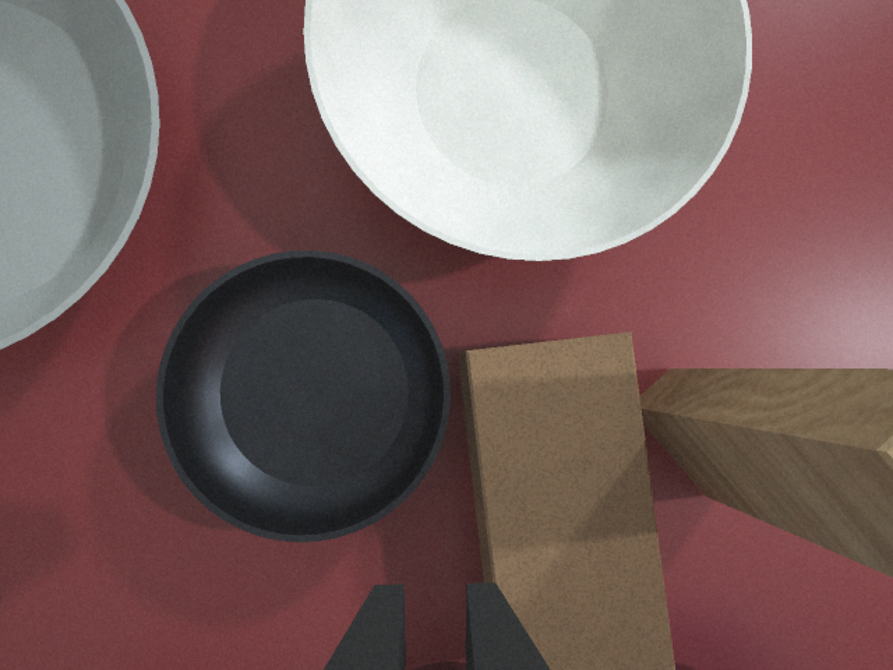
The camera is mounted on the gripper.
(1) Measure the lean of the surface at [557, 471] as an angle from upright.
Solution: 90 deg
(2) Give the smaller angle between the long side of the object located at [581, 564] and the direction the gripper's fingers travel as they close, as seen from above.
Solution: 84 deg
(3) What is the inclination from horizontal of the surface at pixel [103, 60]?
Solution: 44 deg
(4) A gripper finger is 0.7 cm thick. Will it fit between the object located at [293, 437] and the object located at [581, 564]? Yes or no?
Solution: no
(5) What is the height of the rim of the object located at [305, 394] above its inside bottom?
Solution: 1.8 cm
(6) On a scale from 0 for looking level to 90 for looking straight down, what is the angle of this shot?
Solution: 85 deg
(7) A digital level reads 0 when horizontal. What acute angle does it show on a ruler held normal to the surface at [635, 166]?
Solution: 46 deg
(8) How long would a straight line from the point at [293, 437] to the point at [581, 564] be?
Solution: 9.6 cm
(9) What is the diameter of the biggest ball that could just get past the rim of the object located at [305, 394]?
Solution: 8.2 cm
